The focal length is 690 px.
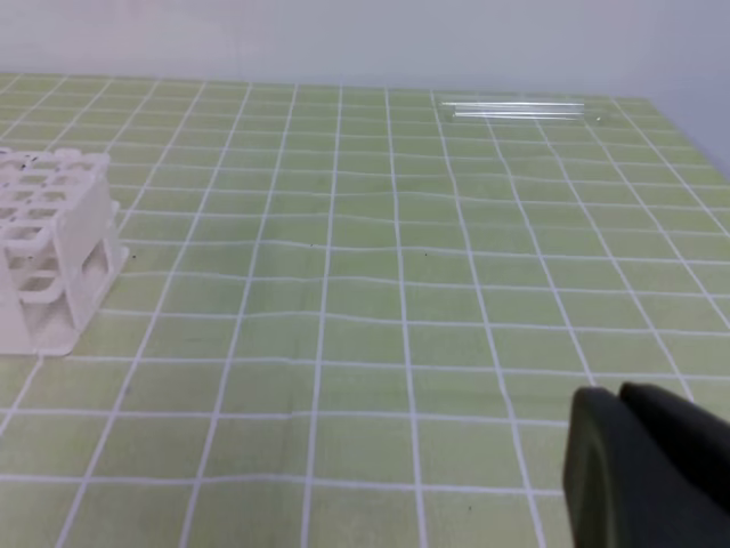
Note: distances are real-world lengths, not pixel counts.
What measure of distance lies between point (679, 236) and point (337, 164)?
0.261 metres

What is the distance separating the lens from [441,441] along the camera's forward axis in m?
0.316

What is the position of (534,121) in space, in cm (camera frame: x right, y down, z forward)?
(17.2, -16.3, 66.2)

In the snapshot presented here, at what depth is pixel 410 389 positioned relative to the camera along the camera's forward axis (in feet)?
1.127

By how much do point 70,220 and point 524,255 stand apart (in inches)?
10.87

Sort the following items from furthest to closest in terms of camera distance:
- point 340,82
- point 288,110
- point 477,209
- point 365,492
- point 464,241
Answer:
point 340,82, point 288,110, point 477,209, point 464,241, point 365,492

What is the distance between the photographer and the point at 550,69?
0.719 meters

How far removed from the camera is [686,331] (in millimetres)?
393

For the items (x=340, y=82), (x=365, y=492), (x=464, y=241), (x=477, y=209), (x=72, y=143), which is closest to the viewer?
(x=365, y=492)

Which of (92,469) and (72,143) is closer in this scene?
(92,469)

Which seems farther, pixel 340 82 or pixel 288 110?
pixel 340 82

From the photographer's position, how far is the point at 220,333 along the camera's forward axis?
0.375 m

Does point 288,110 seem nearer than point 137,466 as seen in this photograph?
No

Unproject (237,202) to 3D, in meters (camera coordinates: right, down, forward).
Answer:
(-0.084, -0.066, 0.504)

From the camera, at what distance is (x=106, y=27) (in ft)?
2.327

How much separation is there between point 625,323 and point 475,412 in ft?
0.406

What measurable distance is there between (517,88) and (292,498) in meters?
0.571

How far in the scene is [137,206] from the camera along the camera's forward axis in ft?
1.619

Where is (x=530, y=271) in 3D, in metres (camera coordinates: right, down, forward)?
(0.113, -0.014, 0.441)

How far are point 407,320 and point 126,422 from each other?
0.159m

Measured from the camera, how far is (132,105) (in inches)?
25.82

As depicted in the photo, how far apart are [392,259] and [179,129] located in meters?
0.274

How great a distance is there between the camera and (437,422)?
32.5cm
